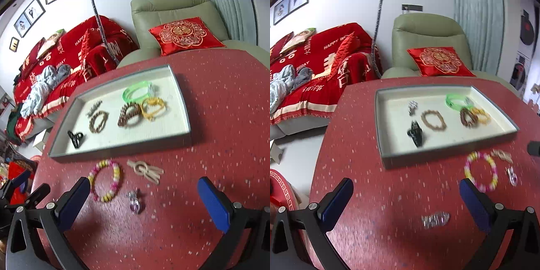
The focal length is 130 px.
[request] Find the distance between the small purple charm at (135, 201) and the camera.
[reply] 149 mm
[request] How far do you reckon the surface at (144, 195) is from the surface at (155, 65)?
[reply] 377 mm
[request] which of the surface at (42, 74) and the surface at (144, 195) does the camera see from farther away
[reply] The surface at (42, 74)
